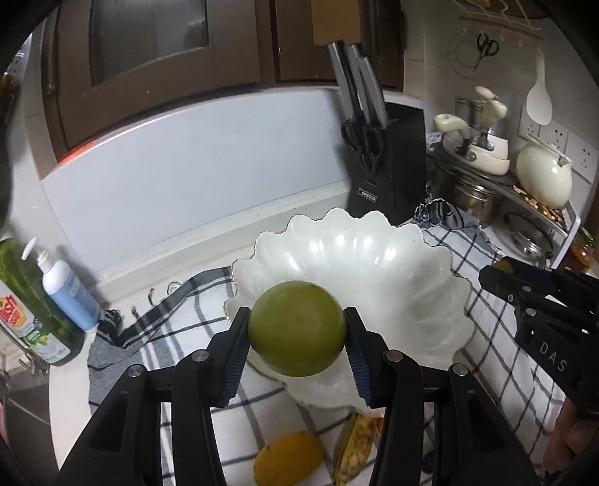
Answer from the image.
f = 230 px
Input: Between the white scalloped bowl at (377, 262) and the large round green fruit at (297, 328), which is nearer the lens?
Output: The large round green fruit.
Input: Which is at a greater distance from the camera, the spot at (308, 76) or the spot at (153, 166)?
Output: The spot at (308, 76).
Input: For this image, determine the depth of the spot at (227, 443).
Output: About 17 centimeters.
